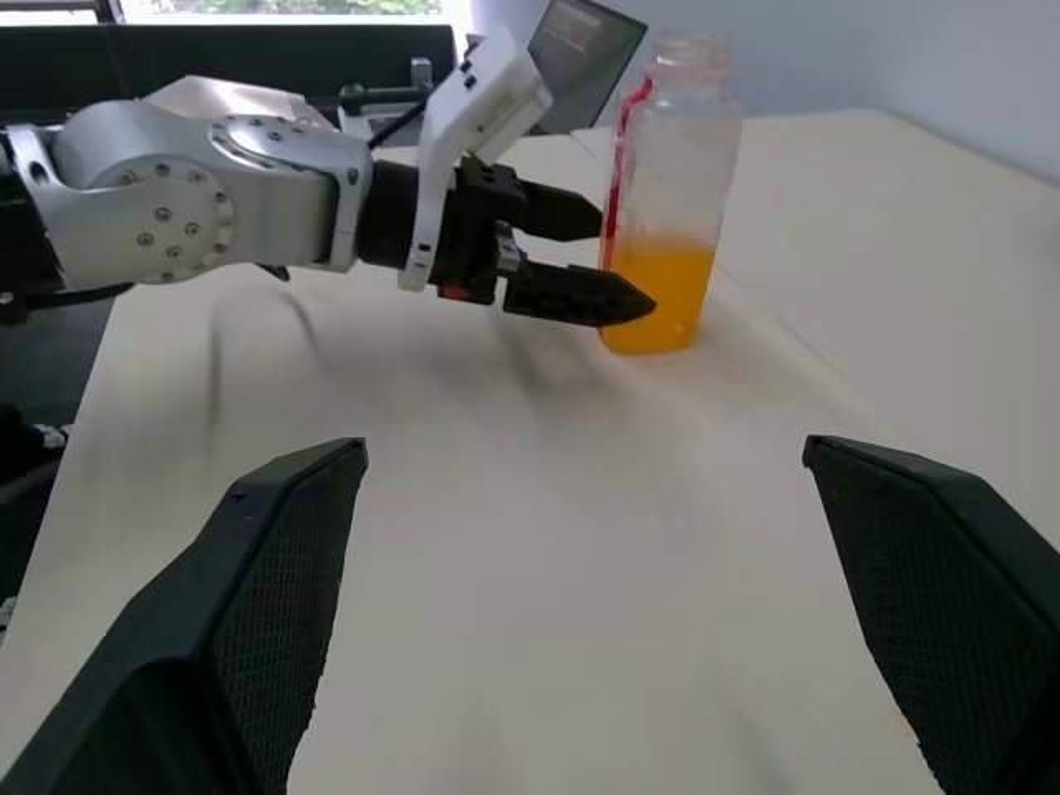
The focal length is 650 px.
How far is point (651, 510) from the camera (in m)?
0.279
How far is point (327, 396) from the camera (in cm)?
32.6
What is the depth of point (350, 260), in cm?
29.5
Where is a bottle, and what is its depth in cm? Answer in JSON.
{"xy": [679, 125], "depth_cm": 29.0}
